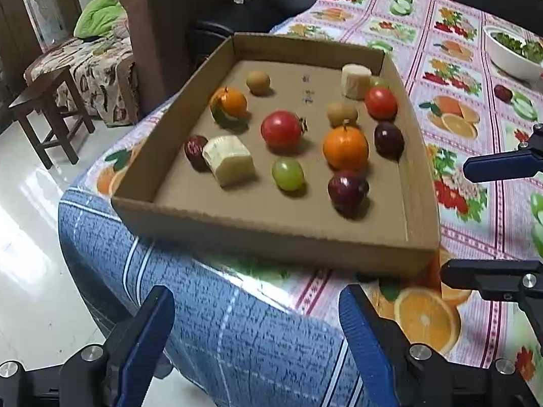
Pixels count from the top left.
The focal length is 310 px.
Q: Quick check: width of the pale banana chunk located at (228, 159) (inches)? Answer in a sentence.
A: A gripper closing on the pale banana chunk located at (228, 159) needs an opening of about 1.2 inches.
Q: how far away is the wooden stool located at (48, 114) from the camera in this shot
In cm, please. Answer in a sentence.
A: From the lens, the wooden stool located at (48, 114) is about 131.0 centimetres away.
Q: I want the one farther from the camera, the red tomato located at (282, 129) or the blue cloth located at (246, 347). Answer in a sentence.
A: Of the red tomato located at (282, 129) and the blue cloth located at (246, 347), the camera is farther from the red tomato.
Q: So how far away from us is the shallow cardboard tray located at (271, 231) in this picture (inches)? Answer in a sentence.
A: The shallow cardboard tray located at (271, 231) is at a depth of 6.6 inches.
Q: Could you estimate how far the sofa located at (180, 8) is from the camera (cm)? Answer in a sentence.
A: In camera coordinates, the sofa located at (180, 8) has a depth of 121.5 centimetres.
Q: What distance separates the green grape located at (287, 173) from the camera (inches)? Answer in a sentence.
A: Along the camera's viewing axis, the green grape located at (287, 173) is 8.7 inches out.
